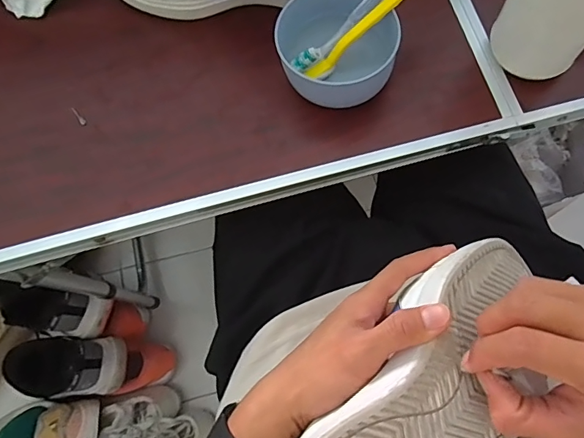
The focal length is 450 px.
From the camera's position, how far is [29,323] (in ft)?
2.592

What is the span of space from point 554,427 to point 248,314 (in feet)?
0.865

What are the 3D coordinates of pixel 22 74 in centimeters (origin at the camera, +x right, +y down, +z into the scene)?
(-25.9, -14.2, 46.1)

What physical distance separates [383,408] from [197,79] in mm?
349

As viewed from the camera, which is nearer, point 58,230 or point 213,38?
point 58,230

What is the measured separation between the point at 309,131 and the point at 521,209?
8.74 inches

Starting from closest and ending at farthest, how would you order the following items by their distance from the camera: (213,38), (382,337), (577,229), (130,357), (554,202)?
1. (382,337)
2. (213,38)
3. (554,202)
4. (130,357)
5. (577,229)

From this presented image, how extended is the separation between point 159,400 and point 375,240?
2.097 ft

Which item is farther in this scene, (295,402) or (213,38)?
(213,38)

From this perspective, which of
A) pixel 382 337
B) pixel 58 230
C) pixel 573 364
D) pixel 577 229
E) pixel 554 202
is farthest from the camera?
pixel 577 229

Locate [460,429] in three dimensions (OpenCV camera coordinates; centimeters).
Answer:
(9.7, 12.1, 25.6)

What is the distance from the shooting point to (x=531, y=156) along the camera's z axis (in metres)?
0.758

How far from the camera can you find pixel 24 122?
17.44 inches

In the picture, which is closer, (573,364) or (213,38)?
(573,364)

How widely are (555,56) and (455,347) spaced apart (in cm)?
27.5

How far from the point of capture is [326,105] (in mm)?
420

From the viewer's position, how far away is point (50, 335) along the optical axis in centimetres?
79.1

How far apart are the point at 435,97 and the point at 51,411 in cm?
79.1

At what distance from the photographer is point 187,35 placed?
0.471 metres

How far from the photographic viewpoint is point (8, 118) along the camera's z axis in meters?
0.444

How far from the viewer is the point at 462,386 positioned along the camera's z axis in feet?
0.875

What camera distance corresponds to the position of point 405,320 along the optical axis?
10.57 inches

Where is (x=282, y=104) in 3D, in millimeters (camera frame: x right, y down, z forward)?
(-8, -112, 435)
